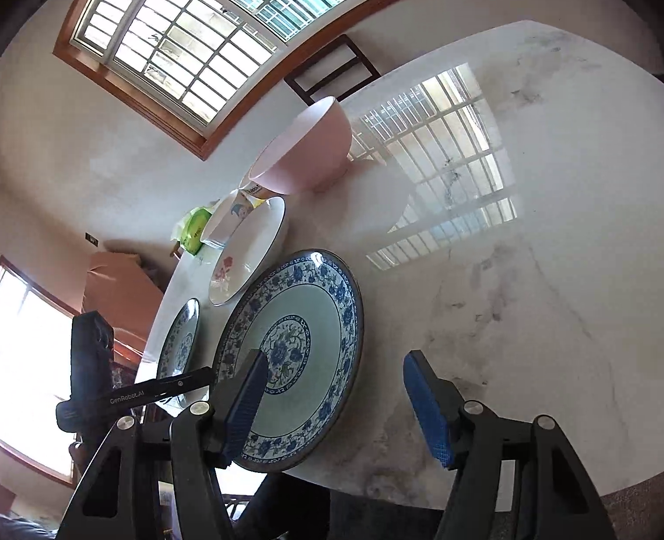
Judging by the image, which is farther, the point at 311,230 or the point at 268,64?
the point at 268,64

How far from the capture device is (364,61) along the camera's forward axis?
0.836 meters

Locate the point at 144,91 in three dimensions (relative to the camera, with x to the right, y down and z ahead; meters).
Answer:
(-1.063, -1.043, 1.004)

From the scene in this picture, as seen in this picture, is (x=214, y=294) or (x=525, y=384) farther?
(x=214, y=294)

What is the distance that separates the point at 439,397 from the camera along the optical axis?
0.078 m

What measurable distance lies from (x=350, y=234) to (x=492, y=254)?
5.29 inches

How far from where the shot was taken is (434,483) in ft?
0.311

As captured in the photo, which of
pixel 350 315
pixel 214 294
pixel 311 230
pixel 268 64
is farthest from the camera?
pixel 268 64

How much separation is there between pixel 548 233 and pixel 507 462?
0.125 m

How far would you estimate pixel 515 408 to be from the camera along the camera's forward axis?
0.300 ft

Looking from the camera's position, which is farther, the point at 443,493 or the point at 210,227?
the point at 210,227

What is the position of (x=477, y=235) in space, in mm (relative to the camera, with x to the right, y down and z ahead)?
(94, -23, 155)

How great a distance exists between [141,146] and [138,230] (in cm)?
88.1

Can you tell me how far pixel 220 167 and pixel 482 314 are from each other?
60.96 inches

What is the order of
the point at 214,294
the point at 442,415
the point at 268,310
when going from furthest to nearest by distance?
the point at 214,294 → the point at 268,310 → the point at 442,415

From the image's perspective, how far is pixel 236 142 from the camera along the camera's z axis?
123.2 centimetres

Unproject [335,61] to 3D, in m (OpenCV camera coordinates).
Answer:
(0.011, -0.863, 0.872)

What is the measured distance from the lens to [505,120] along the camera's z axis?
184mm

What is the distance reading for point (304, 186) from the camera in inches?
11.75

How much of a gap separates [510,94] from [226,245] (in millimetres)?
438

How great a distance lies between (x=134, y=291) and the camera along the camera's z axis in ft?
6.287

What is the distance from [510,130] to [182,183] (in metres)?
1.738

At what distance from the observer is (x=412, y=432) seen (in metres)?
0.119
